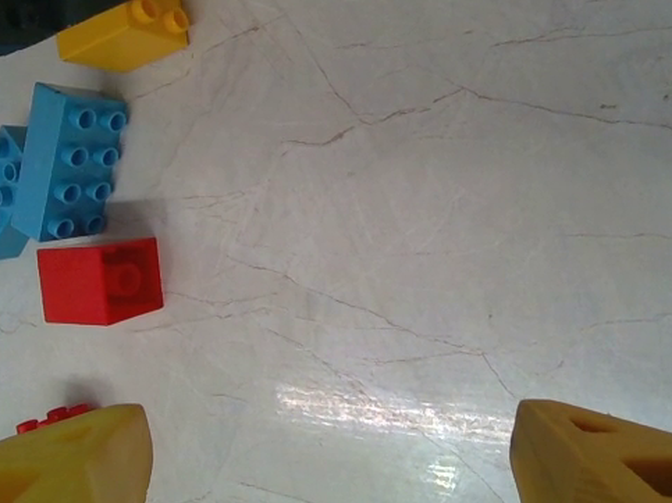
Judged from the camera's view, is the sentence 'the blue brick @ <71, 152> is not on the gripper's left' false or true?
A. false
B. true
A.
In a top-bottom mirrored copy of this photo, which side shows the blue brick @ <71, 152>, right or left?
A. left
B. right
A.
